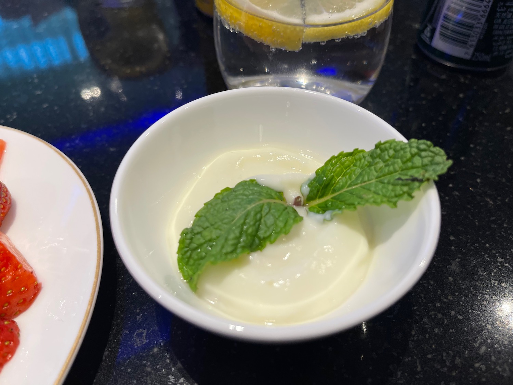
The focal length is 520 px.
Question: From the image, estimate how long the green mint leaf seen at x=375, y=175 really is. Tell me briefly.
Answer: About 1.8 inches, I think.

Question: Please report the distance between the lens and the green mint leaf seen at x=375, y=175. Tell me briefly.
Answer: Close to 6.6 inches.

